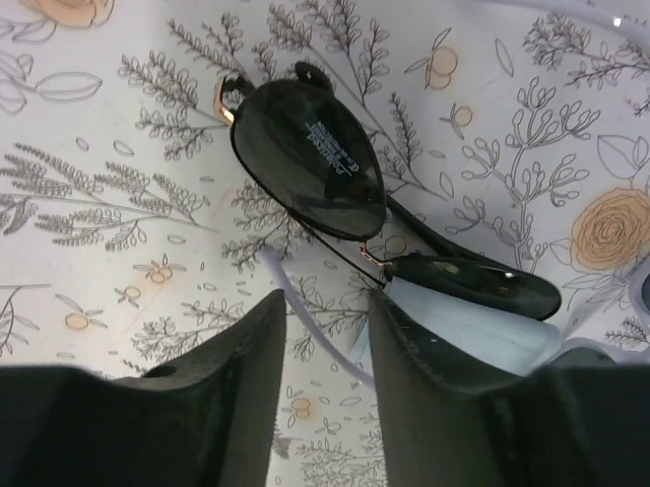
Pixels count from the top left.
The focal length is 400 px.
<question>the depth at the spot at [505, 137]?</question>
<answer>The spot at [505, 137] sits about 149 mm away.</answer>
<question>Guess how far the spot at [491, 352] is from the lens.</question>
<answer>About 155 mm.</answer>
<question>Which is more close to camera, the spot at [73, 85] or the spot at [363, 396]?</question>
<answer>Looks like the spot at [73, 85].</answer>
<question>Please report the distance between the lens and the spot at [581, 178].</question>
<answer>The camera is 159 mm from the spot at [581, 178].</answer>
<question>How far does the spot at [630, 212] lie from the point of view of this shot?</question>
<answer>It's about 169 mm away.</answer>
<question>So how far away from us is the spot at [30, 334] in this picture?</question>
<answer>About 162 mm from the camera.</answer>
